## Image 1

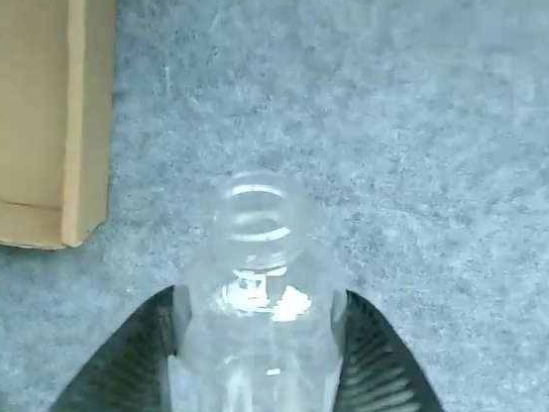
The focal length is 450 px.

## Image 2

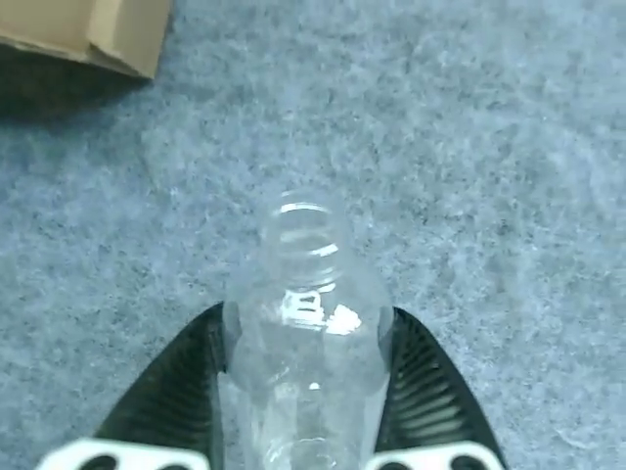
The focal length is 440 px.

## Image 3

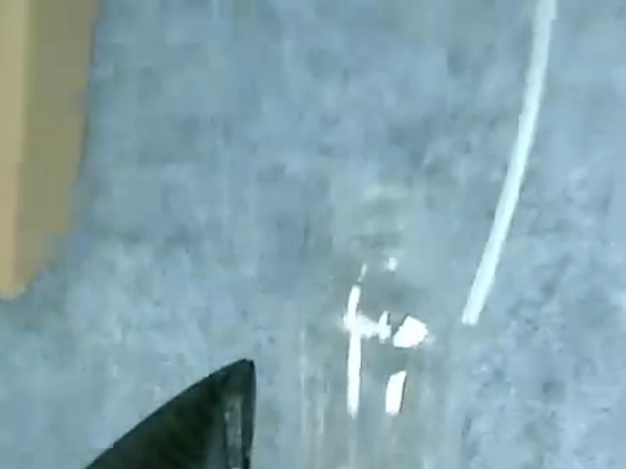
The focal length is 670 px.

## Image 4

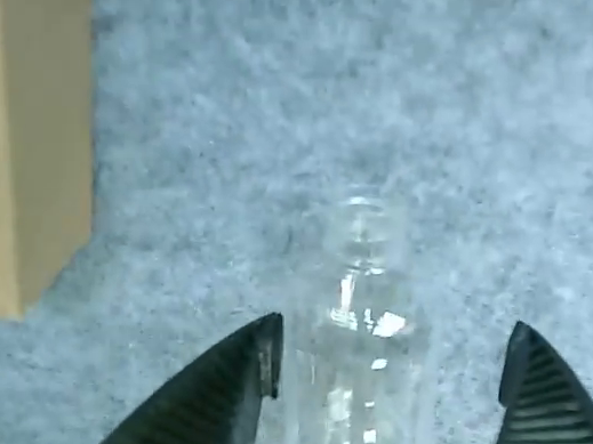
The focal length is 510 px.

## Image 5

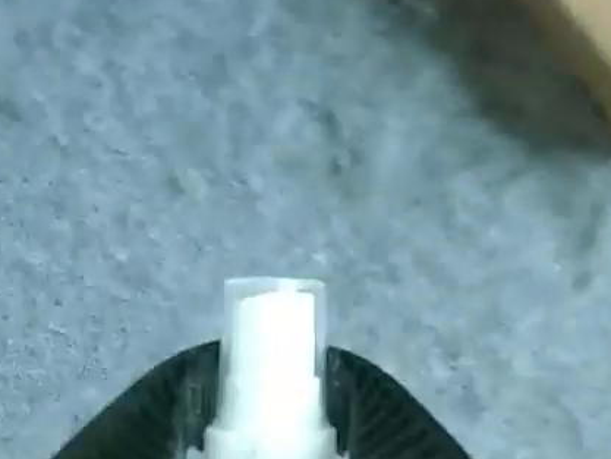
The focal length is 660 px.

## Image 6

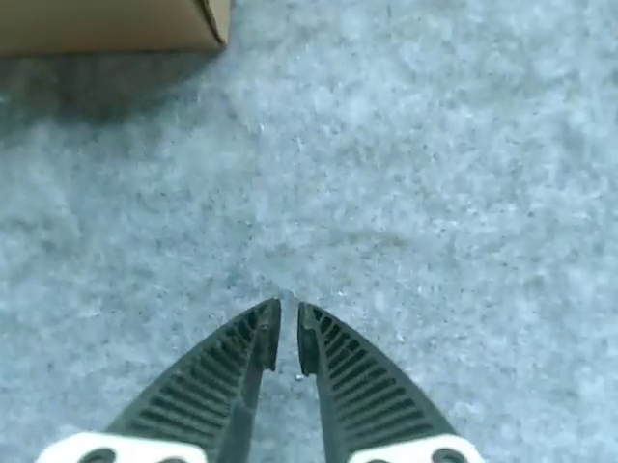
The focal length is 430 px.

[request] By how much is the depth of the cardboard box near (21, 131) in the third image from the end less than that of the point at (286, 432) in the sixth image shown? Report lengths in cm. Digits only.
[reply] 2.9
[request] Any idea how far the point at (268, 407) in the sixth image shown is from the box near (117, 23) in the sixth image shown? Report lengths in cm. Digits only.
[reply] 12.5
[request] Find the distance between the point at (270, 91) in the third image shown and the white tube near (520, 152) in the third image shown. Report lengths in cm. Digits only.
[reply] 5.8
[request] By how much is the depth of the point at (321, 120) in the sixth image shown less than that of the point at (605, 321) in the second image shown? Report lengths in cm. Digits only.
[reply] 2.4
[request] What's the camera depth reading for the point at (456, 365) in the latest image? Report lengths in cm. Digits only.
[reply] 12.8
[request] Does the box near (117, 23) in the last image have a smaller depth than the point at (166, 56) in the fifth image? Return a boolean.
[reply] true
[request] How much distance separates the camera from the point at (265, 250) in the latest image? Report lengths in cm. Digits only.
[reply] 13.6
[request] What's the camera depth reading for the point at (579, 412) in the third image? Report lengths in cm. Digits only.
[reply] 17.5
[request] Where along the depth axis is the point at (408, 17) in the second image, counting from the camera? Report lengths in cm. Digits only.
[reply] 14.1
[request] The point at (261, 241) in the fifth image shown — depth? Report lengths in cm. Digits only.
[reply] 19.7
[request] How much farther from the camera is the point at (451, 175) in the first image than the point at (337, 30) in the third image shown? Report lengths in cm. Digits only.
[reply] 6.3
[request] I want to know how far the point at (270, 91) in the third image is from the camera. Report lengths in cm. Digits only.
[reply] 14.9
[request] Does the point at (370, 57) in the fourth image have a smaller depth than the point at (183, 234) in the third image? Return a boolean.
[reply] true
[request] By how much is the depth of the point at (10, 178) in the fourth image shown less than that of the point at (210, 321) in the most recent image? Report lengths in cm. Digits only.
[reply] 3.5
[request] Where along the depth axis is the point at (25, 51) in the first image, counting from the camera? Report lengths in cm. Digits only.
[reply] 19.0
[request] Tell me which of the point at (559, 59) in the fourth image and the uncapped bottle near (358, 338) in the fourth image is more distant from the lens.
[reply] uncapped bottle near (358, 338) in the fourth image
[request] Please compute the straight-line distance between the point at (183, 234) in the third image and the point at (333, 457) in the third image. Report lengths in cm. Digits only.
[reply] 7.4
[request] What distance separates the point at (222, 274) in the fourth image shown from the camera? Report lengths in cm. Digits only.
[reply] 15.0
